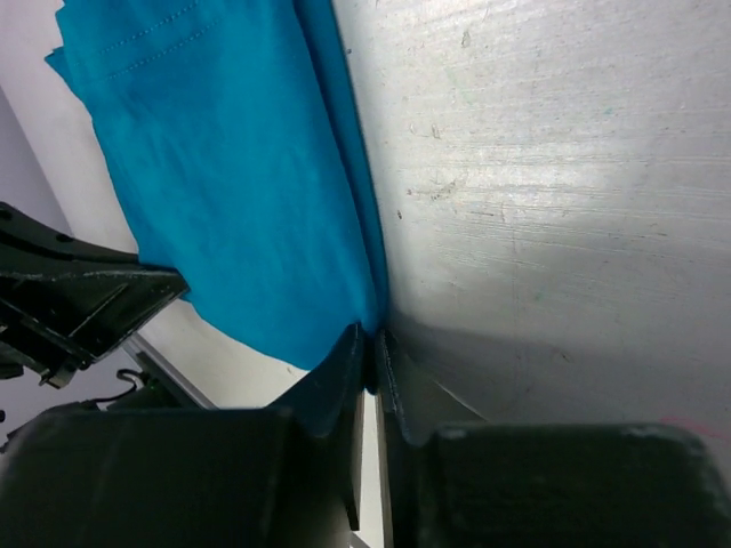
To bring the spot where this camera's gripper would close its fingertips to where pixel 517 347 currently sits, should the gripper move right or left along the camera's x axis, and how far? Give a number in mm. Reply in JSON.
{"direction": "right", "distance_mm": 37}

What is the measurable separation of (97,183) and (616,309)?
1.406 ft

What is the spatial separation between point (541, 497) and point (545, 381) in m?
0.085

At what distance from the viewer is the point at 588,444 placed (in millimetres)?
32

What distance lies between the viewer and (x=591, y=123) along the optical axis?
7.7 cm

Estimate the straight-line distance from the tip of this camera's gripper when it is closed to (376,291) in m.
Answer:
0.018

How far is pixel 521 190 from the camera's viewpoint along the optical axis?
9.2 cm

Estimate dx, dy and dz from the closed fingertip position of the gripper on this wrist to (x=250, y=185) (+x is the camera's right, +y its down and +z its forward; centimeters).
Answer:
(-4.3, -5.2, 1.2)

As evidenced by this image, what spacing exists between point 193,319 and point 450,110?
294 mm

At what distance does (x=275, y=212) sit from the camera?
15.7 cm

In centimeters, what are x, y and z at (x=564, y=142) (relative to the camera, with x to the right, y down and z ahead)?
(3.5, -2.5, 8.1)

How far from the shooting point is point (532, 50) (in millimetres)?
79

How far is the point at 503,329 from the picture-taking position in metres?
0.112

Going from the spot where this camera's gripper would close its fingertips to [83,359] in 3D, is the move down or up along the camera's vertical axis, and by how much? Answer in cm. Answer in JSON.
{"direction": "down", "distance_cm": 2.9}

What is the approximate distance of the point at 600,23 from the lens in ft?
0.229

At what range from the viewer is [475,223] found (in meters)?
0.104

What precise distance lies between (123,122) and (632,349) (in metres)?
0.226

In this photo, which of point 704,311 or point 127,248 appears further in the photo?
point 127,248

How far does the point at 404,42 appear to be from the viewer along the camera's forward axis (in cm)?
9.7

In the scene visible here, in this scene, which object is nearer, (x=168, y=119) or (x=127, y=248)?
(x=168, y=119)

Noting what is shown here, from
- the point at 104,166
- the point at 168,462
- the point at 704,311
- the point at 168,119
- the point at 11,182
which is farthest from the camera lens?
the point at 11,182

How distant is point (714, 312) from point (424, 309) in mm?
71

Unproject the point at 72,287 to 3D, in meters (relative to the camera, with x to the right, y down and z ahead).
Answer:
(-0.175, 0.003, 0.258)

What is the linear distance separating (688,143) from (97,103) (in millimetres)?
247

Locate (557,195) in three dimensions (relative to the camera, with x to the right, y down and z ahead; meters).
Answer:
(0.036, -0.017, 0.087)

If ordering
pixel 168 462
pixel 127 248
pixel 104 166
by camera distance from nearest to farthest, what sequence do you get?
pixel 168 462
pixel 104 166
pixel 127 248
